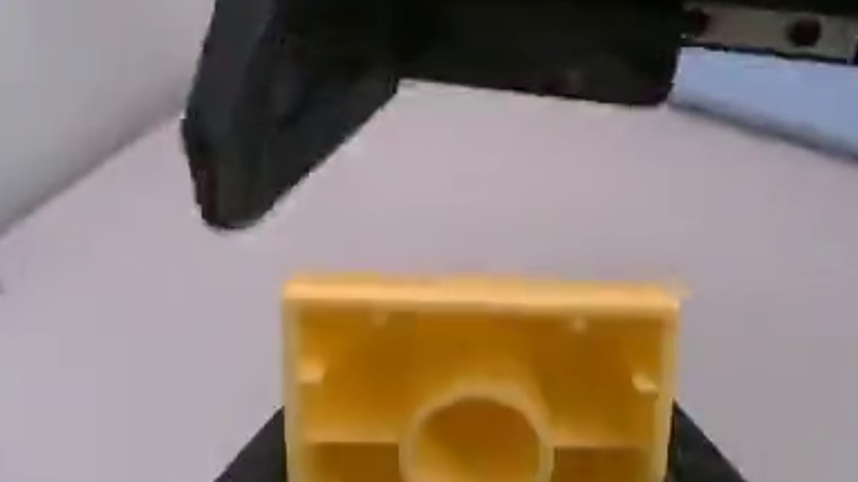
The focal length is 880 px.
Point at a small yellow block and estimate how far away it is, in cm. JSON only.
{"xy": [480, 422], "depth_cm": 7.0}
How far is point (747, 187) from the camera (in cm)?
51.1
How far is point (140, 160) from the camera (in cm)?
49.8
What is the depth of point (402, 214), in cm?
47.4
